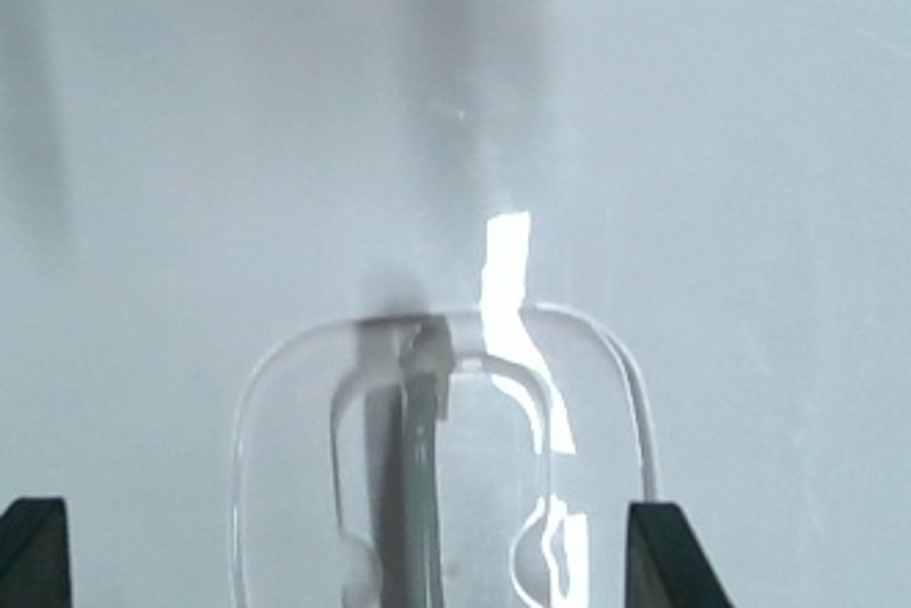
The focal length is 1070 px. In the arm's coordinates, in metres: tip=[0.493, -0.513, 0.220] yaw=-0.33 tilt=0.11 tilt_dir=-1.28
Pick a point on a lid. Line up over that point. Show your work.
Lid: pixel (345, 279)
Spot straight below the gripper: (344, 386)
Error right in the picture ≈ 0.001 m
Error up in the picture ≈ 0.026 m
Picture right, in the arm's axes = (cos(yaw), sin(yaw)) = (cos(-0.33), sin(-0.33)) = (0.946, -0.324)
Picture up, in the arm's axes = (-sin(yaw), cos(yaw)) = (0.324, 0.946)
Move = error right × picture right + error up × picture up = 0.001 × (0.946, -0.324) + 0.026 × (0.324, 0.946) = (0.009, 0.024) m
New position = tip + move = (0.493, -0.513) + (0.009, 0.024) = (0.502, -0.489) m
Distance to move = √(0.009² + 0.024²) = 0.026 m
Already lined up (within 0.02 m)? 0.026 ≥ 0.02, so no
